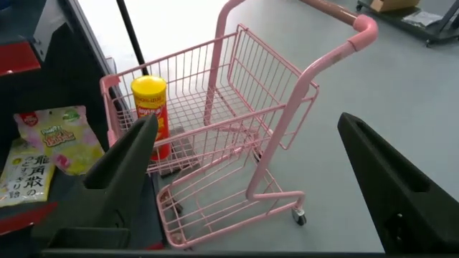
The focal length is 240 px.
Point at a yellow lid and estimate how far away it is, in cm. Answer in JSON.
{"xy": [147, 85], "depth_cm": 47.7}
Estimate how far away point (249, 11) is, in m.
2.924
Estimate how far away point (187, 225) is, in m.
1.052
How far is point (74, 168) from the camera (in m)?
0.670
